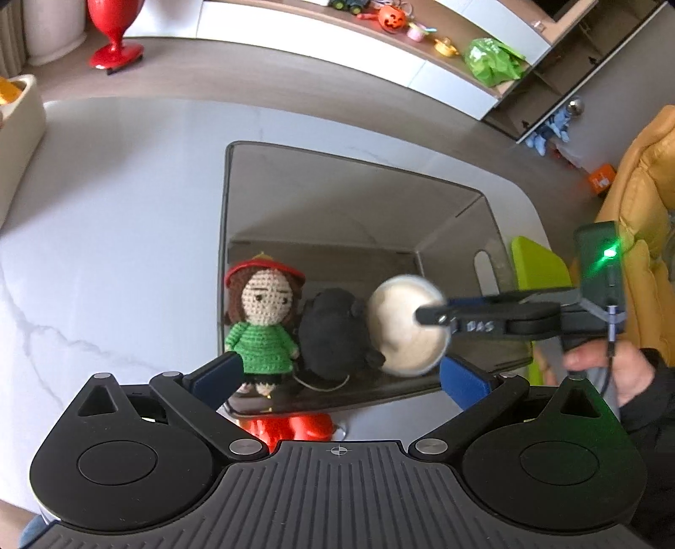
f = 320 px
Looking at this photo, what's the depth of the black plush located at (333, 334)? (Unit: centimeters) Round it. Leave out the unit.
29
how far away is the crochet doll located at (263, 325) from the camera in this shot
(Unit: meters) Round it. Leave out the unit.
0.29
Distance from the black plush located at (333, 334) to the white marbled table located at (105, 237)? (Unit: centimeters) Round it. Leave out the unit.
29
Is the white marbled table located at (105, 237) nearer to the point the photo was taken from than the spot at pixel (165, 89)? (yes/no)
yes
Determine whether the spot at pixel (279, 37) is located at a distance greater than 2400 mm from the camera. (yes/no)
no
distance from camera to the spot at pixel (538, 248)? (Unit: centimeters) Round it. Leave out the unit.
59
